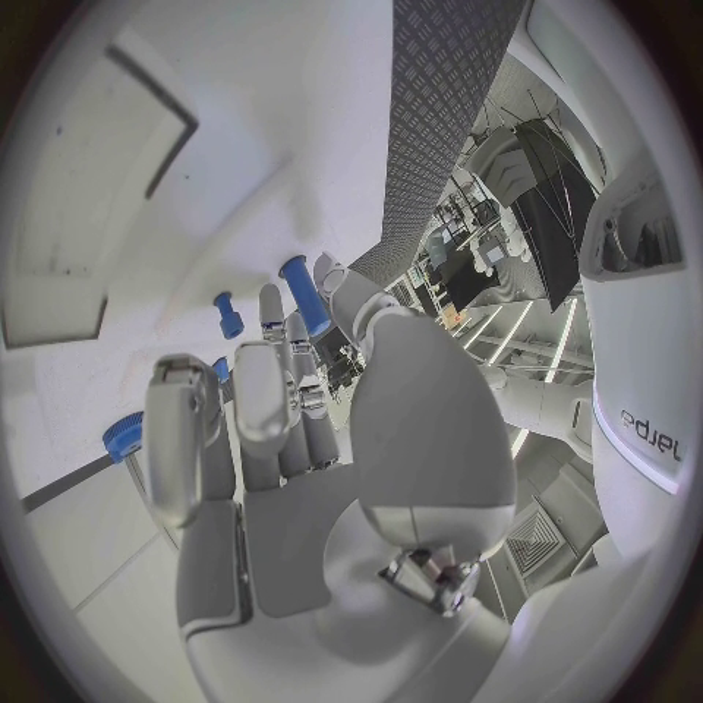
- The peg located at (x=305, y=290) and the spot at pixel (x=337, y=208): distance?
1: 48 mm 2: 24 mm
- 1
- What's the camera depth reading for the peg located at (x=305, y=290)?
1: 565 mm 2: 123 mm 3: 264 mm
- 2
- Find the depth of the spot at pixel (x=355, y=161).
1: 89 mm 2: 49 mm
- 1
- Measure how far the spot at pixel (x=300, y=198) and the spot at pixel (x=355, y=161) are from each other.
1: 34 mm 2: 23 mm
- 1
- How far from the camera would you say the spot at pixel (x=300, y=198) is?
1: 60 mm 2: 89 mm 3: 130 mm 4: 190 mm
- 2
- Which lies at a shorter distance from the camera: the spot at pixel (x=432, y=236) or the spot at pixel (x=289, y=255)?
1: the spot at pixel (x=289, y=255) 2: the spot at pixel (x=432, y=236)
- 1
